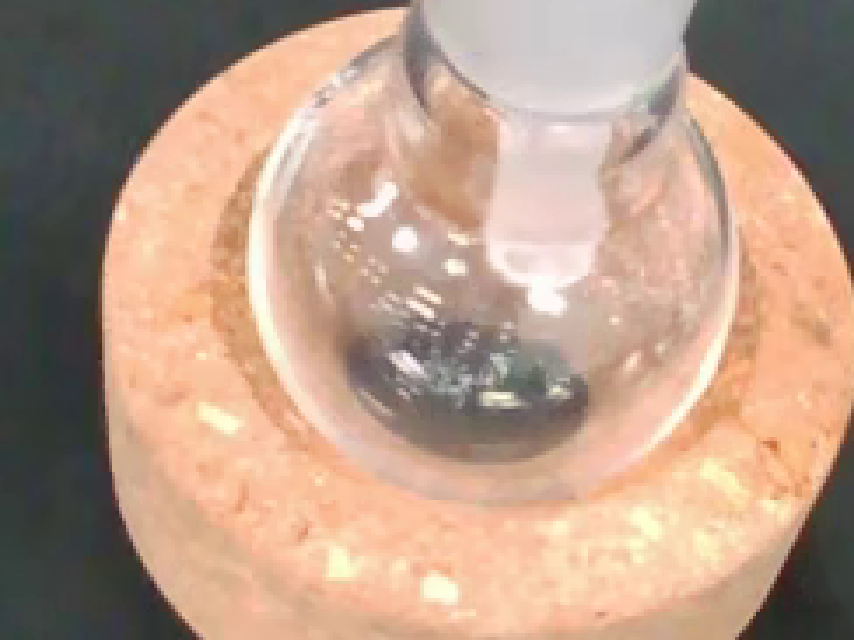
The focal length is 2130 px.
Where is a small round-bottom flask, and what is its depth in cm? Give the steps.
Pixel: (491, 246)
Opposite edges: (295, 117), (717, 178)
Apparent size = √((717 − 295)² + (178 − 117)²) = 426 px
Real size ≈ 4.2 cm
Distance from the camera = focal length × real size ÷ apparent size = 2130 × 4.2 ÷ 426 = 21.0 cm
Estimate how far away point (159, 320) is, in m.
0.21
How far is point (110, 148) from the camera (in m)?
0.26
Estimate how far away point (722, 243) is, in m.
0.21
